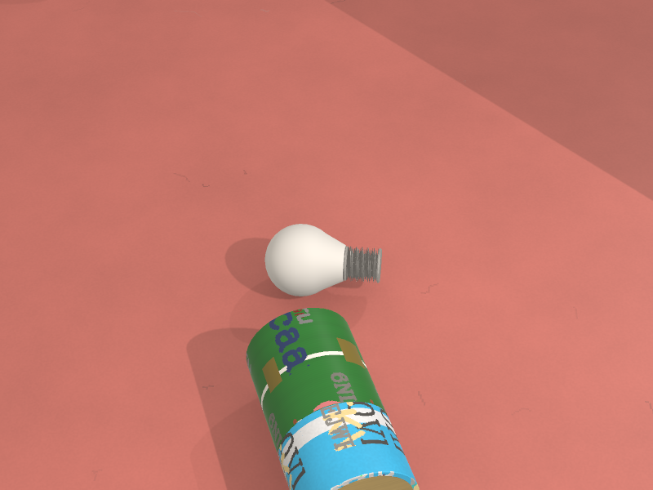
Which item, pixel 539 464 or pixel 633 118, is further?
pixel 633 118

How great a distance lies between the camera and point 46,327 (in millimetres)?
370

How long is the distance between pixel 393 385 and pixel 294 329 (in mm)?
45

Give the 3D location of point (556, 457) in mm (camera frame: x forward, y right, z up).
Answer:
(331, 68, -63)

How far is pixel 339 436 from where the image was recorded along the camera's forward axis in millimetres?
298

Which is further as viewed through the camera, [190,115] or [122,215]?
[190,115]

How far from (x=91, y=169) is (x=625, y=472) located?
224 mm

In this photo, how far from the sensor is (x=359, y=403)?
307mm

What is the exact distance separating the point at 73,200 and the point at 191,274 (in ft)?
0.200

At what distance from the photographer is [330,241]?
369mm

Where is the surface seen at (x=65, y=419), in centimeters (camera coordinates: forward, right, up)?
(34.3, -8.0, -5.3)

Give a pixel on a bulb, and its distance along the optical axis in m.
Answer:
(316,260), 0.363 m

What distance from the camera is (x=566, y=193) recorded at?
0.415 meters

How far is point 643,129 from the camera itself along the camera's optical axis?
44.1 cm

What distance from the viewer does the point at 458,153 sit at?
1.416 ft

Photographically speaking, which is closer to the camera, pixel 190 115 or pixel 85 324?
pixel 85 324

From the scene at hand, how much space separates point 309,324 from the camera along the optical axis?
0.326 meters

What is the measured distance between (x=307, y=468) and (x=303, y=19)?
0.258 meters
